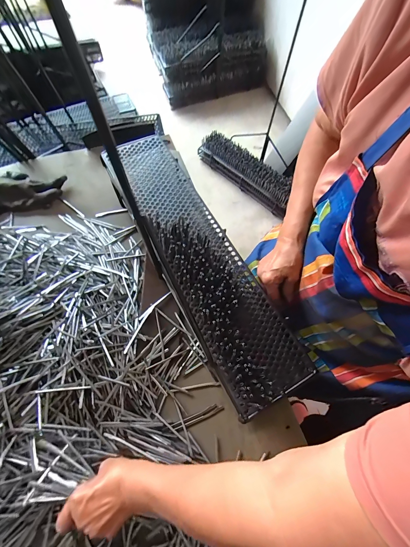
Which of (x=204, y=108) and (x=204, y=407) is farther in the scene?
(x=204, y=108)

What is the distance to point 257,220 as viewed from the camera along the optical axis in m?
1.20

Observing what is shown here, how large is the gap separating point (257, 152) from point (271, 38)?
0.64m

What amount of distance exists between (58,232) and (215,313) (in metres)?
0.43

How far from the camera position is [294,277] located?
0.43m

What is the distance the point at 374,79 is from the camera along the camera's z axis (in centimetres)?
22.4

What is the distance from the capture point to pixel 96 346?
446 mm

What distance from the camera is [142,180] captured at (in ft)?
1.75

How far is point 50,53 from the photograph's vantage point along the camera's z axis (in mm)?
1059

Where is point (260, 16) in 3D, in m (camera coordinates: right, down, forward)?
(0.340, -1.561, 1.489)

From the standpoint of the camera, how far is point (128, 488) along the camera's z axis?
325 millimetres

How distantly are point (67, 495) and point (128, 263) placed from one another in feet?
1.33

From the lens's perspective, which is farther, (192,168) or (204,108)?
(204,108)

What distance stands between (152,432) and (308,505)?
0.30 metres

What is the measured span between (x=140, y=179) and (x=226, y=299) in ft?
1.08

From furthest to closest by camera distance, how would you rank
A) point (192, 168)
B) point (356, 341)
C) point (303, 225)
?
point (192, 168), point (303, 225), point (356, 341)

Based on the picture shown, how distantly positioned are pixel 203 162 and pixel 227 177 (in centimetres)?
17.7

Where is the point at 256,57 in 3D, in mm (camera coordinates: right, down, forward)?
(306, -1273, 1446)

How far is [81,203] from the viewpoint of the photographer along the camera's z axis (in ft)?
1.96

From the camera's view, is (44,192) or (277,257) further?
(44,192)

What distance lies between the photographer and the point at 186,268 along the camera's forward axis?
424 millimetres

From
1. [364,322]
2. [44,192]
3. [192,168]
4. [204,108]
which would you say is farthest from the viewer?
[204,108]

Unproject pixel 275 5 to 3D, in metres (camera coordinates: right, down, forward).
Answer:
(0.359, -1.370, 1.253)
